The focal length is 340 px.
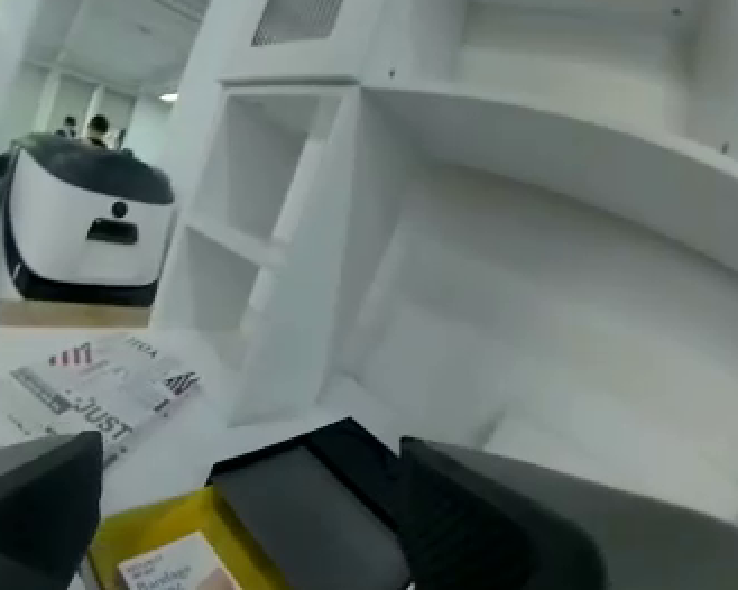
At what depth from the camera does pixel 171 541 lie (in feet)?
0.806

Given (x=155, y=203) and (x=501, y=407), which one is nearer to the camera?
(x=501, y=407)

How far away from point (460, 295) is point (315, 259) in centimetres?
27.5

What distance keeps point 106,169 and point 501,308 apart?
3.320ft

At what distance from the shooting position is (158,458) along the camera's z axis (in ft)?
1.086

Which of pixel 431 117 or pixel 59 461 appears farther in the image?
pixel 431 117

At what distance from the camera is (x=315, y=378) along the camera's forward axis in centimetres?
58.1

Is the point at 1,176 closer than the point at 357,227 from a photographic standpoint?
No

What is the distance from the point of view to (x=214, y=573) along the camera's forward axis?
0.781 feet

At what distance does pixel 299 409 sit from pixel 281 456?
213mm

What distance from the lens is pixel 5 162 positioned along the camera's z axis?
63.4 centimetres

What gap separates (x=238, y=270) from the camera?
0.680 meters

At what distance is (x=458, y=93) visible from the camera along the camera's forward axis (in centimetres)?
32.0

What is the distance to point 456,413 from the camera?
0.582 meters

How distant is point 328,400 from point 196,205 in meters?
0.454

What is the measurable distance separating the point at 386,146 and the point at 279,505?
463mm

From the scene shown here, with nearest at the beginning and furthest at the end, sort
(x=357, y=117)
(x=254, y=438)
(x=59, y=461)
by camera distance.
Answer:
(x=59, y=461), (x=357, y=117), (x=254, y=438)

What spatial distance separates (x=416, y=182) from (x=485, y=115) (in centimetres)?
29.4

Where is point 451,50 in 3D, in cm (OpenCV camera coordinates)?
(17.0, -41.3, 52.5)

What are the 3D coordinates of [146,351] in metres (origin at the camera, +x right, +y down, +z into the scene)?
(-0.346, 0.098, 0.455)

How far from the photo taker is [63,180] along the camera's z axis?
1.996 ft

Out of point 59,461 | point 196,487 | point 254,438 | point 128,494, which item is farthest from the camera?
point 254,438

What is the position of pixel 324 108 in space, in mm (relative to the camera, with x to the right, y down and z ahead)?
(-51, -266, 443)
